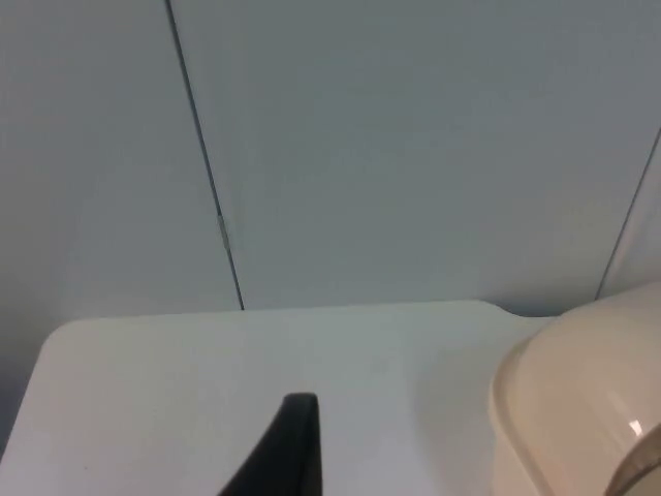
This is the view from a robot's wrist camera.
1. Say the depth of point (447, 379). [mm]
Around 638 millimetres
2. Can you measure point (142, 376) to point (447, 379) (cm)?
Around 31.3 centimetres
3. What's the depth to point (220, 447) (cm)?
Around 59.5 centimetres
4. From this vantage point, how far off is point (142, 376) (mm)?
Around 657 millimetres
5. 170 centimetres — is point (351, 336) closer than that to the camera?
Yes
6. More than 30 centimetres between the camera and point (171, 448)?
Yes
